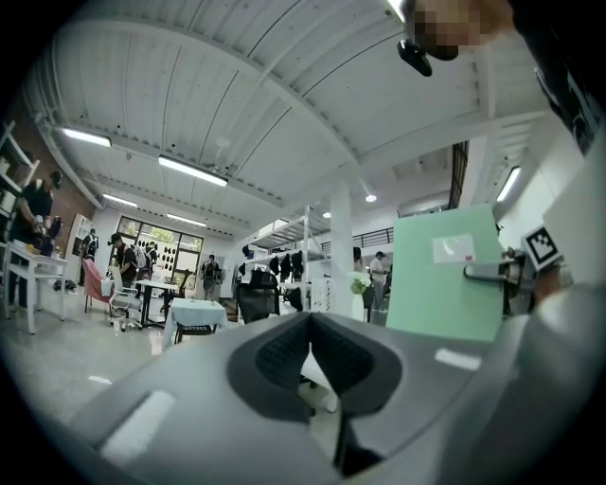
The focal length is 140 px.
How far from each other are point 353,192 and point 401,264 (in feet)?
24.941

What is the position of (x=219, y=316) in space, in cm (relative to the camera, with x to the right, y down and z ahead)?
(-106.3, 92.2, 147.4)

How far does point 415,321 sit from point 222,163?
9.804 feet

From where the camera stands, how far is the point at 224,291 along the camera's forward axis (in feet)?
16.301

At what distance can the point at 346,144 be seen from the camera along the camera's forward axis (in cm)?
170.7

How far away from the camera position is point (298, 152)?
1.985 meters

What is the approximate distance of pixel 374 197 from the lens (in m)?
6.862

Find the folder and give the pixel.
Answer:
[444, 285]

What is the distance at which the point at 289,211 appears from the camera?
3233 mm

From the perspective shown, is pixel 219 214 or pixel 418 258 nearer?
pixel 418 258

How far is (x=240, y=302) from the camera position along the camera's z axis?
1.065 meters

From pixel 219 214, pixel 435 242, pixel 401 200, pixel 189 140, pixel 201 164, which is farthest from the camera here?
pixel 401 200

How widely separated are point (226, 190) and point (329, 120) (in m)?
2.582

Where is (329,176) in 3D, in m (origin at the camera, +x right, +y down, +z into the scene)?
(0.418, -1.140, 2.349)

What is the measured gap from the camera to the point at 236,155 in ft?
6.586

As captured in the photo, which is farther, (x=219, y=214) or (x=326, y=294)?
(x=219, y=214)

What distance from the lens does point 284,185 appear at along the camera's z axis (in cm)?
277.0

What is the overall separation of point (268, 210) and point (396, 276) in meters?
3.819
